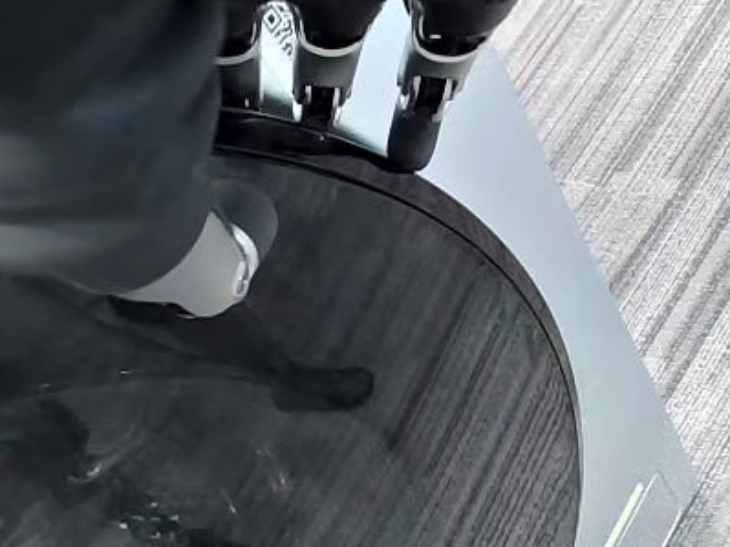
point (191, 324) camera distance	166 mm
point (655, 255) vs point (203, 522) nearer camera	point (203, 522)
point (622, 333) camera distance	411 mm
